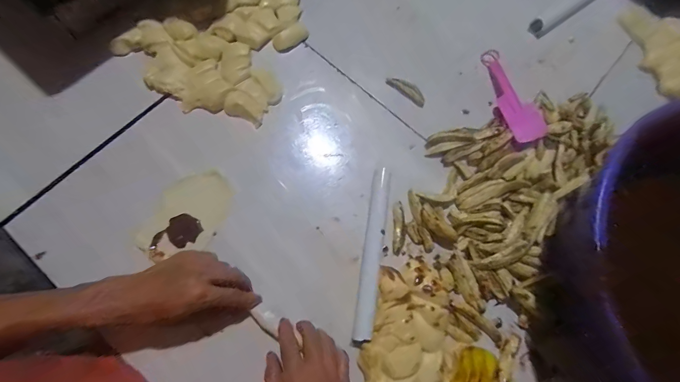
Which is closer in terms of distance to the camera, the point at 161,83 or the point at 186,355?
the point at 186,355

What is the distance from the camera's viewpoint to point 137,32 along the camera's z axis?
473 millimetres

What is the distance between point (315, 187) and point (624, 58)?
1.939 ft

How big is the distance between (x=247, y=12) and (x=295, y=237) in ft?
1.274

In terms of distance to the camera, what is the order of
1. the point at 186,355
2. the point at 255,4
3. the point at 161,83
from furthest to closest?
the point at 255,4 → the point at 161,83 → the point at 186,355

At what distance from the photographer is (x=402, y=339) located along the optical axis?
38.4 cm

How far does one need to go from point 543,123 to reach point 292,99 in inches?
15.15

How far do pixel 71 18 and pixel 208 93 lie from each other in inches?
10.84

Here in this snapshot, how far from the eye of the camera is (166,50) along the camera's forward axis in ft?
1.579

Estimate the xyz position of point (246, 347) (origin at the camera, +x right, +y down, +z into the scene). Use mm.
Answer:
(-129, 217, 423)

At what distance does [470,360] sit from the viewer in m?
0.381

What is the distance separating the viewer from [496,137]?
0.467 metres

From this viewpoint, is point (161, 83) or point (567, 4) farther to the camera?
point (567, 4)

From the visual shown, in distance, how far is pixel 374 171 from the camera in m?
0.460

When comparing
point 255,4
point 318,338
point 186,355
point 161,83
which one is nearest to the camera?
point 318,338

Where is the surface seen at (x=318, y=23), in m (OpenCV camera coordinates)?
(-0.037, -0.295, 0.535)

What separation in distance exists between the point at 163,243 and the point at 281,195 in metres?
0.170

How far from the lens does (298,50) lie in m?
0.518

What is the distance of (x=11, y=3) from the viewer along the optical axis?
46.5cm

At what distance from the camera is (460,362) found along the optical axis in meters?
0.382

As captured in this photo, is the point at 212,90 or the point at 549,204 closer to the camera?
the point at 549,204

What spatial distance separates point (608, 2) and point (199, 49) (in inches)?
28.89

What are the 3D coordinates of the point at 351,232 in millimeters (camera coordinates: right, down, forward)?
(16, 61, 449)
